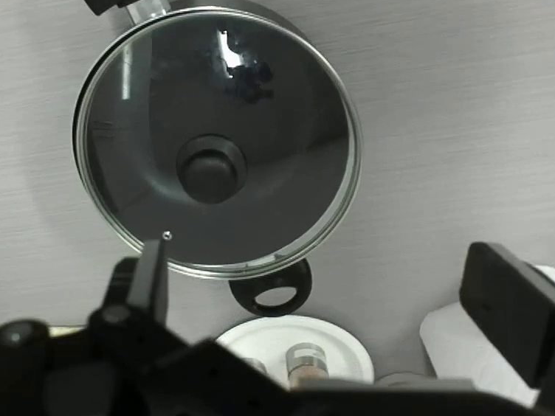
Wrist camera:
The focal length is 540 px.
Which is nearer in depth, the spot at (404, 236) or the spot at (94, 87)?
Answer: the spot at (94, 87)
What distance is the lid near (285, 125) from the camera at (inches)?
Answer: 18.0 inches
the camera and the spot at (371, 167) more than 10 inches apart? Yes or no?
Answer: yes
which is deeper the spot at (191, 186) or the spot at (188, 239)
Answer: the spot at (188, 239)
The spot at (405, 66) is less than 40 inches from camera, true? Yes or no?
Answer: yes
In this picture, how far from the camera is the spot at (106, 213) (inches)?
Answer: 19.3 inches
